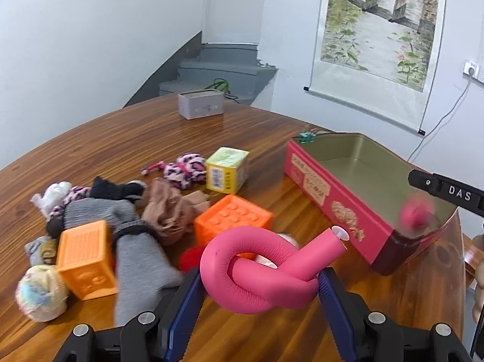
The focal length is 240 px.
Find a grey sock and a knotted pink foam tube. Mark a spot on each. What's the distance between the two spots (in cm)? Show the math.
Grey sock: pixel (135, 263), depth ≈ 17.0 cm
Knotted pink foam tube: pixel (258, 274), depth ≈ 10.9 cm
Difference in the image plane ≈ 10.2 cm
Depth difference = 17.0 - 10.9 = 6.1 cm
Distance = √(difference in the image plane² + depth difference²) = √(10.2² + 6.1²) = 11.9 cm
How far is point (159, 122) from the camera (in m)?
0.545
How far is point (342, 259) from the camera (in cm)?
25.4
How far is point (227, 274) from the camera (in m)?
0.107
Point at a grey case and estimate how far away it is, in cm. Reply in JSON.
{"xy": [200, 104], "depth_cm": 54.9}
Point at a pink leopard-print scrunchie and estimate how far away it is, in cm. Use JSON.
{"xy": [185, 171], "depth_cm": 31.9}
